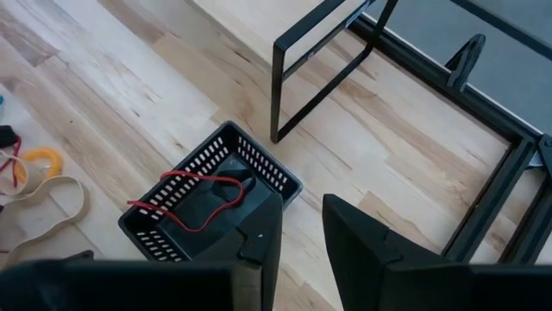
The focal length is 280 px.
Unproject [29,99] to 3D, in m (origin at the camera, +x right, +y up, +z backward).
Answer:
(-0.329, 0.076, -0.370)

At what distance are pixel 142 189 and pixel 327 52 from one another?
0.315 metres

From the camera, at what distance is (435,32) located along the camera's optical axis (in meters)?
1.538

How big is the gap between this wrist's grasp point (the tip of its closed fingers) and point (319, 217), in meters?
0.235

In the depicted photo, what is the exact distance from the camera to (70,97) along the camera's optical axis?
374mm

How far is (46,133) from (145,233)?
204mm

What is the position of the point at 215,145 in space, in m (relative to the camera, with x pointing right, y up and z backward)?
(-0.069, 0.013, -0.316)

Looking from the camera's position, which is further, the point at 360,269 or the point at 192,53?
the point at 192,53

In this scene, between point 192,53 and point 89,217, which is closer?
point 89,217

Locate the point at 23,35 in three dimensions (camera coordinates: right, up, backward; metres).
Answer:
(-0.366, 0.175, -0.403)

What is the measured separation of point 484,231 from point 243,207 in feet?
0.910

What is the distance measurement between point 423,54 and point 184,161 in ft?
1.161

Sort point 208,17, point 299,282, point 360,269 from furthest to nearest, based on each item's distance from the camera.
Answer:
point 299,282, point 208,17, point 360,269

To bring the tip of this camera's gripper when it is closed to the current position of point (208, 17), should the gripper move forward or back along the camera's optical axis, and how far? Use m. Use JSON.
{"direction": "forward", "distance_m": 0.136}

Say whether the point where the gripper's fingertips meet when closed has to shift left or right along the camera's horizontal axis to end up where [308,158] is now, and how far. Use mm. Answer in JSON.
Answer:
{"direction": "right", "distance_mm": 30}

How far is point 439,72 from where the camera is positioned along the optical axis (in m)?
0.390

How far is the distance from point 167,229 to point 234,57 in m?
0.249

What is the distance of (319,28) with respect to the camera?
0.698ft

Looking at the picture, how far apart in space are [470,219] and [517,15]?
1923 millimetres

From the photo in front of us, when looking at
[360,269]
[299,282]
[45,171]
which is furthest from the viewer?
[45,171]

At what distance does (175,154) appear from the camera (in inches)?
13.91

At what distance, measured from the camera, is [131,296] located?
3.5 centimetres

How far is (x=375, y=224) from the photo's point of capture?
77 millimetres

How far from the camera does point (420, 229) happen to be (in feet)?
1.097

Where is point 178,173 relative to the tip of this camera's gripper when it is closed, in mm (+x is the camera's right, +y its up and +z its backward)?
(-112, 2, -178)

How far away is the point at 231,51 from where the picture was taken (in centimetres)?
40.6

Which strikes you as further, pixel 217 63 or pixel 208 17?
pixel 217 63
